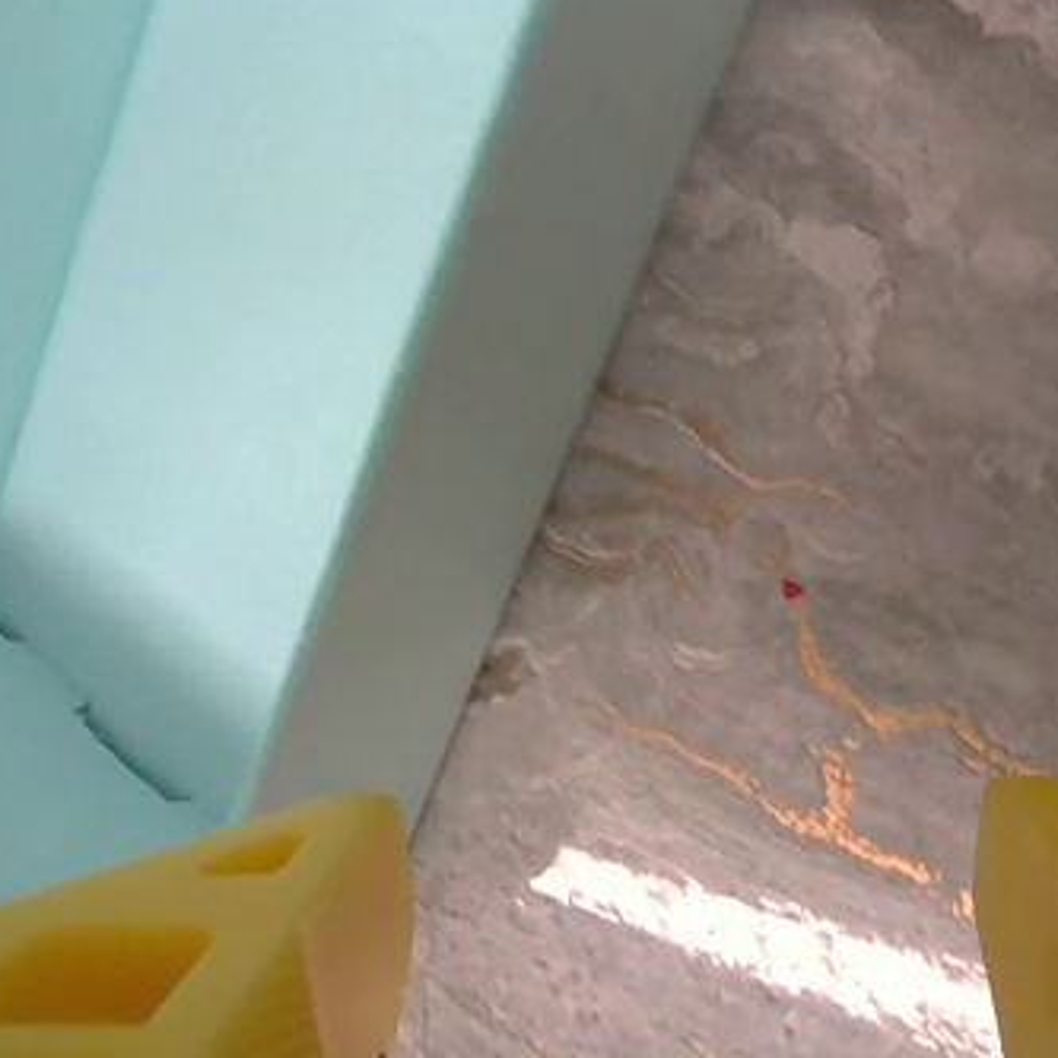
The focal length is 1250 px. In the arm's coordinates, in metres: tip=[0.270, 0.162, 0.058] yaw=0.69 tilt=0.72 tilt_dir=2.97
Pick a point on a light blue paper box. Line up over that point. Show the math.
Light blue paper box: pixel (204, 14)
Spot straight below the gripper: (900, 729)
Gap right in the picture ≈ -0.102 m
Gap up in the picture ≈ 0.097 m
Picture right, in the arm's axes = (cos(yaw), sin(yaw)) = (cos(0.69), sin(0.69)) = (0.771, 0.637)
Picture up, in the arm's axes = (-sin(yaw), cos(yaw)) = (-0.637, 0.771)
Move = gap right × picture right + gap up × picture up = -0.102 × (0.771, 0.637) + 0.097 × (-0.637, 0.771) = (-0.140, 0.010) m
Target = tip + move = (0.270, 0.162) + (-0.140, 0.010) = (0.130, 0.172) m
Length of the move = √((-0.140)² + 0.010²) = 0.140 m
Lined up before moving (within 0.02 m)? 0.140 ≥ 0.02, so no
